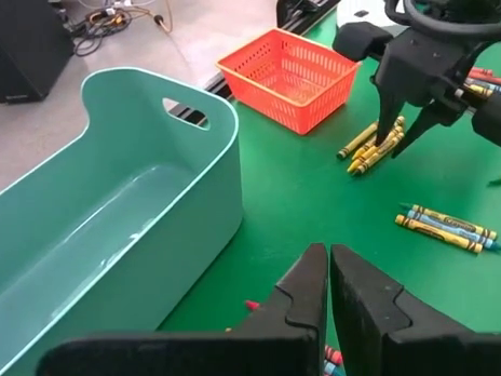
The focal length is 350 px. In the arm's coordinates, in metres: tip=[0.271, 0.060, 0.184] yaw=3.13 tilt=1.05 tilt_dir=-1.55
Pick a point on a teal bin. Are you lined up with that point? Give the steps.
Teal bin: pixel (81, 254)
Spot straight below the gripper: below the picture
Gap right in the picture ≈ -0.232 m
Gap up in the picture ≈ 0.120 m
Picture right, in the arm's axes = (cos(yaw), sin(yaw)) = (cos(3.13), sin(3.13)) = (-1.000, 0.012)
Picture up, in the arm's axes = (-sin(yaw), cos(yaw)) = (-0.012, -1.000)
Move = gap right × picture right + gap up × picture up = -0.232 × (-1.000, 0.012) + 0.120 × (-0.012, -1.000) = (0.231, -0.123) m
New position = tip + move = (0.271, 0.060) + (0.231, -0.123) = (0.502, -0.063) m
Distance to move = √(0.231² + (-0.123)²) = 0.262 m
Lined up (within 0.02 m)? 0.262 ≥ 0.02, so no
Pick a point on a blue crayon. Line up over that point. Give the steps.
Blue crayon: pixel (491, 244)
Spot straight below the gripper: below the picture
Gap right in the picture ≈ 0.156 m
Gap up in the picture ≈ 0.114 m
Picture right, in the arm's axes = (cos(yaw), sin(yaw)) = (cos(3.13), sin(3.13)) = (-1.000, 0.012)
Picture up, in the arm's axes = (-sin(yaw), cos(yaw)) = (-0.012, -1.000)
Move = gap right × picture right + gap up × picture up = 0.156 × (-1.000, 0.012) + 0.114 × (-0.012, -1.000) = (-0.157, -0.112) m
New position = tip + move = (0.271, 0.060) + (-0.157, -0.112) = (0.114, -0.052) m
Distance to move = √((-0.157)² + (-0.112)²) = 0.193 m
Lined up to begin with (within 0.02 m)? 0.193 ≥ 0.02, so no
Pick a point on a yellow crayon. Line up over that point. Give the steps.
Yellow crayon: pixel (403, 220)
Spot straight below the gripper: below the picture
Gap right in the picture ≈ 0.082 m
Gap up in the picture ≈ 0.143 m
Picture right, in the arm's axes = (cos(yaw), sin(yaw)) = (cos(3.13), sin(3.13)) = (-1.000, 0.012)
Picture up, in the arm's axes = (-sin(yaw), cos(yaw)) = (-0.012, -1.000)
Move = gap right × picture right + gap up × picture up = 0.082 × (-1.000, 0.012) + 0.143 × (-0.012, -1.000) = (-0.084, -0.142) m
New position = tip + move = (0.271, 0.060) + (-0.084, -0.142) = (0.187, -0.082) m
Distance to move = √((-0.084)² + (-0.142)²) = 0.165 m
Lined up to begin with (within 0.02 m)? 0.165 ≥ 0.02, so no
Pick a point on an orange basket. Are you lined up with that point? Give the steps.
Orange basket: pixel (289, 77)
Spot straight below the gripper: below the picture
Gap right in the picture ≈ -0.031 m
Gap up in the picture ≈ 0.397 m
Picture right, in the arm's axes = (cos(yaw), sin(yaw)) = (cos(3.13), sin(3.13)) = (-1.000, 0.012)
Picture up, in the arm's axes = (-sin(yaw), cos(yaw)) = (-0.012, -1.000)
Move = gap right × picture right + gap up × picture up = -0.031 × (-1.000, 0.012) + 0.397 × (-0.012, -1.000) = (0.026, -0.397) m
New position = tip + move = (0.271, 0.060) + (0.026, -0.397) = (0.297, -0.337) m
Distance to move = √(0.026² + (-0.397)²) = 0.398 m
Lined up (within 0.02 m)? 0.398 ≥ 0.02, so no
